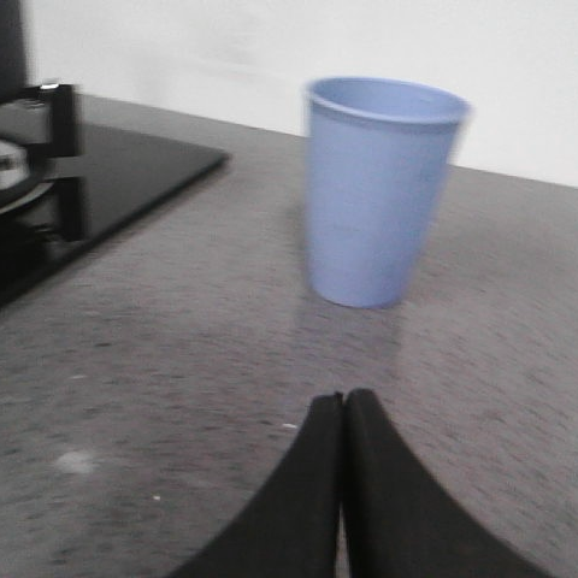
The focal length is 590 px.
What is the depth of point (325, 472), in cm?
8.3
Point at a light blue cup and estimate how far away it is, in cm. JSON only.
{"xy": [382, 133], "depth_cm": 26.0}
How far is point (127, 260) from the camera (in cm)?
33.6
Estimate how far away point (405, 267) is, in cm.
31.8
